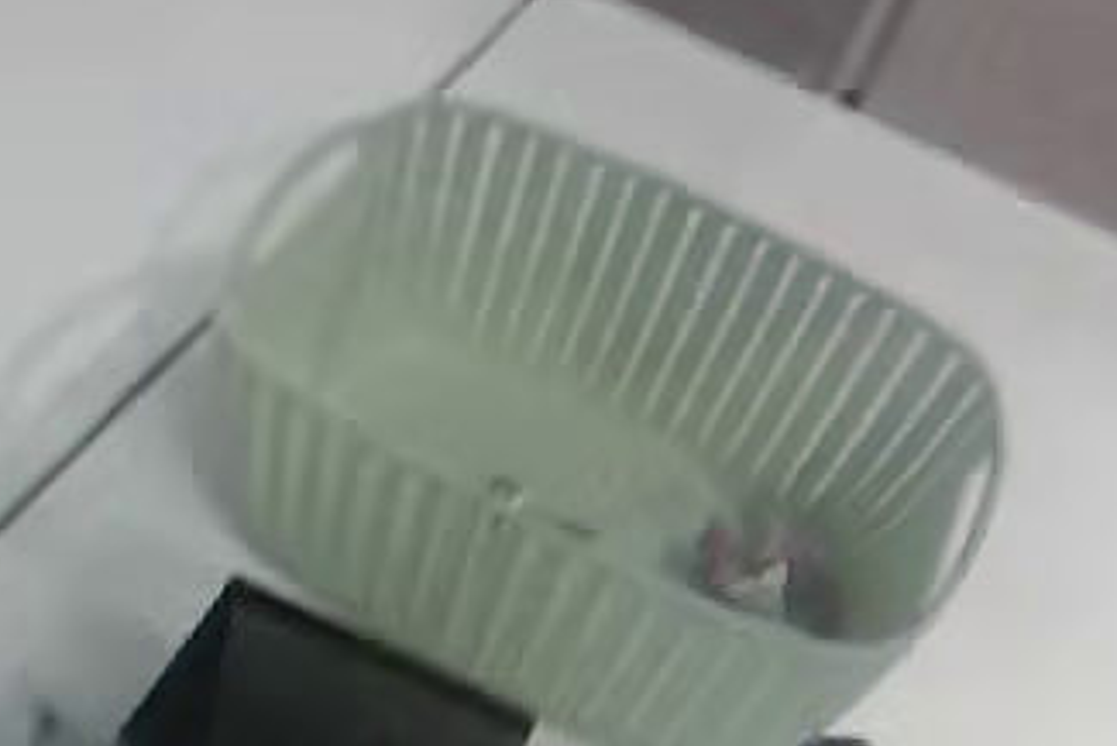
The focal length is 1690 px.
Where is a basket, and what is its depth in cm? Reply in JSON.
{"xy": [513, 362], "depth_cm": 57.5}
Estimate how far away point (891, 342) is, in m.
0.52
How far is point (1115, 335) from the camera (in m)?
0.69
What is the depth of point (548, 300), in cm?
56.4
